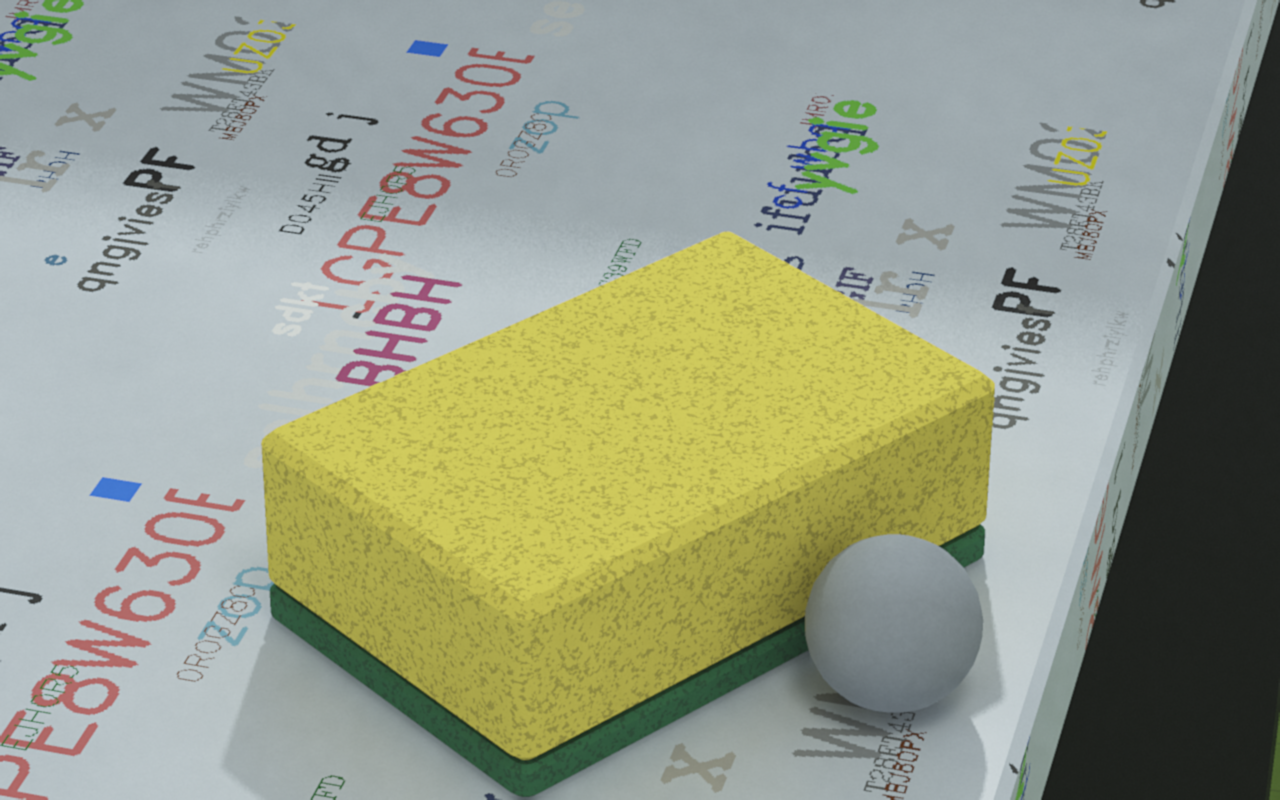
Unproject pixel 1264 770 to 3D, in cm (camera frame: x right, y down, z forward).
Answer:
(18.1, 10.8, 110.8)

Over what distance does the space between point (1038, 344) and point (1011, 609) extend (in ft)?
0.263

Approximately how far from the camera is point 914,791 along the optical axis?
21.94 inches

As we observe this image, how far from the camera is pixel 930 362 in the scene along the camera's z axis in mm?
593

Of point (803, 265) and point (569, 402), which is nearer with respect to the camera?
point (569, 402)

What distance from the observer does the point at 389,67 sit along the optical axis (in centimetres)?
75.0

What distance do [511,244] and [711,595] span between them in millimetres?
145

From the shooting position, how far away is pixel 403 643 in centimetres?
56.3

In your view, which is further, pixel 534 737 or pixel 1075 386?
pixel 1075 386

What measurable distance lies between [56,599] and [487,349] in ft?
0.256

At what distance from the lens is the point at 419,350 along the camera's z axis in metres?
0.660

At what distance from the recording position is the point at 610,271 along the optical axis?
2.243 ft

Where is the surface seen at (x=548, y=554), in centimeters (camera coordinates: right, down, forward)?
(-1.3, 2.2, 54.8)

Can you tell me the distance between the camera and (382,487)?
562mm

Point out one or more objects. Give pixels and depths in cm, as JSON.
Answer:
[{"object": "sponge", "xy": [615, 503], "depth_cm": 55.9}]

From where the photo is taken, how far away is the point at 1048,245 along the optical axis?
693mm

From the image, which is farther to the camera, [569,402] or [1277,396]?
[1277,396]

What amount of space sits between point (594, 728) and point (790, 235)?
0.160 m
